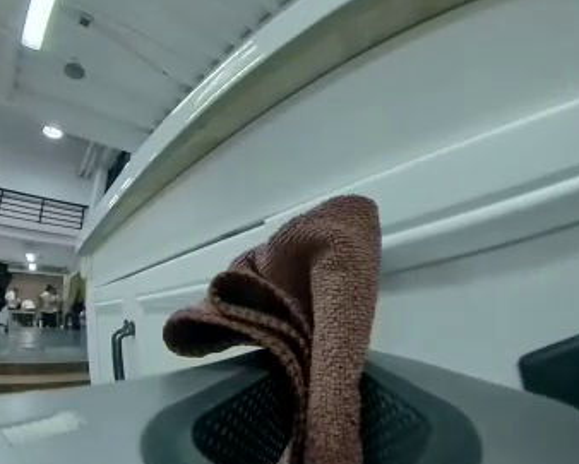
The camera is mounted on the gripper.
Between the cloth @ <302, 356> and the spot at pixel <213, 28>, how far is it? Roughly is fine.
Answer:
280 centimeters
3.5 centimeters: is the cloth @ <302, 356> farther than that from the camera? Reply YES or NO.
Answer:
YES
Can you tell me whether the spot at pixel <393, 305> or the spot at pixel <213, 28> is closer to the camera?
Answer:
the spot at pixel <393, 305>
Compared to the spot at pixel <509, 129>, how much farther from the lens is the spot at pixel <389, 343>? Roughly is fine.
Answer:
3 centimeters
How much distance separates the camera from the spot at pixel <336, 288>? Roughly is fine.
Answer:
8 centimeters
